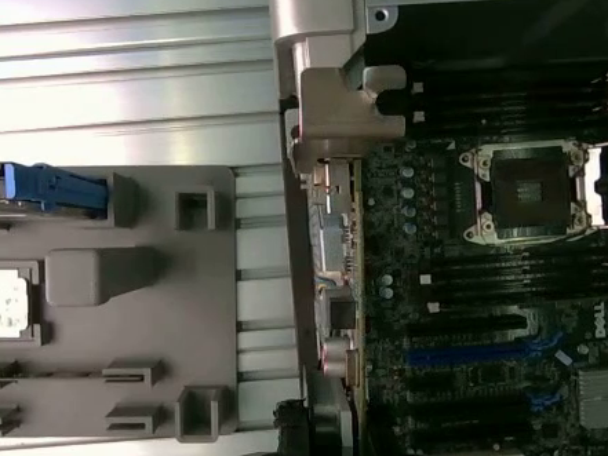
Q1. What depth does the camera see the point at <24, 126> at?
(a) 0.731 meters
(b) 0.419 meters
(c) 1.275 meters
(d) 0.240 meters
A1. (b)

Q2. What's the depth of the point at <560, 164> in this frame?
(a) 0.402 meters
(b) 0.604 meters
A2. (a)

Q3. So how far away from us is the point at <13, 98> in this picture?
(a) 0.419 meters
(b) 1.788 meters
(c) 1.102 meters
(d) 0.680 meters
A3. (a)

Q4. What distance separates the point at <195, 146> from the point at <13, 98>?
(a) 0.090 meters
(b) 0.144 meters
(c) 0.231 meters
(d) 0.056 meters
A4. (b)

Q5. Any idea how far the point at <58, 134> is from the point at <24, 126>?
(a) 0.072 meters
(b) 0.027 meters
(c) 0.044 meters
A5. (b)

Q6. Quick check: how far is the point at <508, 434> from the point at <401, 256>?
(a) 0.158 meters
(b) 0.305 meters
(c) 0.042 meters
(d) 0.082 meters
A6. (a)

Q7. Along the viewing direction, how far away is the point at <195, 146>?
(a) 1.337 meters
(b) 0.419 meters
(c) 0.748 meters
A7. (b)

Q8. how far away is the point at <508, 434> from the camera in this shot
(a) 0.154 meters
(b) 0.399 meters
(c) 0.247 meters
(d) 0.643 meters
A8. (b)

